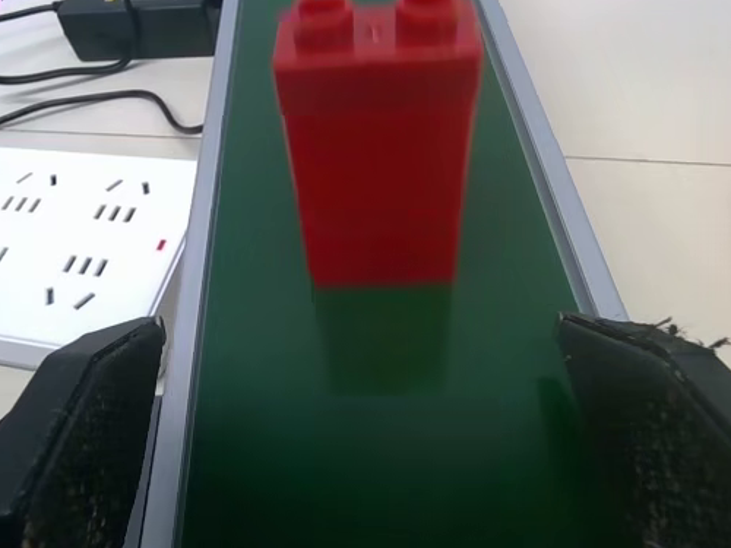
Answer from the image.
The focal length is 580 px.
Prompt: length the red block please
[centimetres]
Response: 5.5 centimetres.

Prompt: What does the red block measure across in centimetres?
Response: 3.1 centimetres.

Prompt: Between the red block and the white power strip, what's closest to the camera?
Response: The red block.

